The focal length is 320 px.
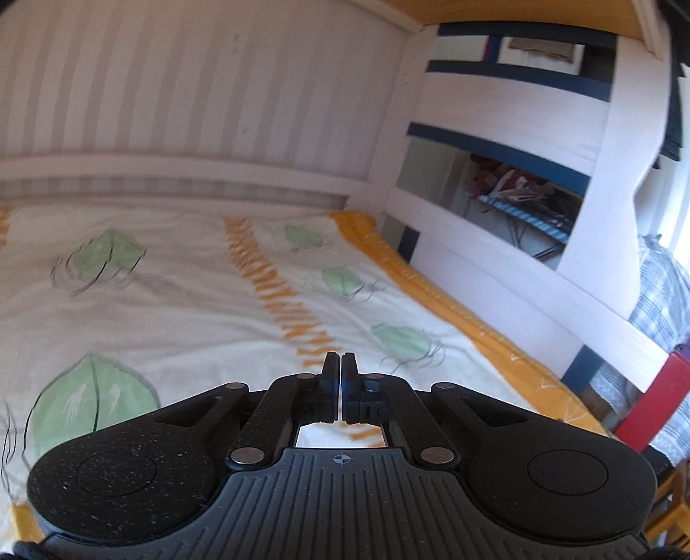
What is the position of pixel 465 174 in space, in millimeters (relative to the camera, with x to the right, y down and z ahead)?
(643, -584, 1501)

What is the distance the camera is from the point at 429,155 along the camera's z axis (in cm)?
125.7

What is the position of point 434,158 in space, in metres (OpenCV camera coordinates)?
(0.409, -0.573, 1.300)

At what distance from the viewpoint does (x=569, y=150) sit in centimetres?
59.8

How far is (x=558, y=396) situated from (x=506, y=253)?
0.40 meters

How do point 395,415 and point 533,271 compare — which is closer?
point 395,415

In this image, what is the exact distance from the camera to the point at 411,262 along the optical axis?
110.4 centimetres

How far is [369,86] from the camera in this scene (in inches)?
42.35

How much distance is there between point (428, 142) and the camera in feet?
3.93

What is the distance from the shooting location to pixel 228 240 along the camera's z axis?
913 millimetres

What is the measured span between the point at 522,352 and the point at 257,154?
1023 millimetres

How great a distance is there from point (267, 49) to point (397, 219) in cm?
77.7

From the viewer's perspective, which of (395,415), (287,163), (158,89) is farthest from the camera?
(287,163)

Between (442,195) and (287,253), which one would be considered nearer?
(287,253)

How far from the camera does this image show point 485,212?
4.554 ft

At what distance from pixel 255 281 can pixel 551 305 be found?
29.30 inches

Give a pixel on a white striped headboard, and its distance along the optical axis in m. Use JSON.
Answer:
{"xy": [194, 108], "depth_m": 0.827}

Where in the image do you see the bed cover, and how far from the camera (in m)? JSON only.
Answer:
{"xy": [194, 302], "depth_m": 0.619}

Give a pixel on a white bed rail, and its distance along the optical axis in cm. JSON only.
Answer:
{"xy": [518, 276], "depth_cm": 76.4}

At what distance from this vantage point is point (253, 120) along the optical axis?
37.27 inches
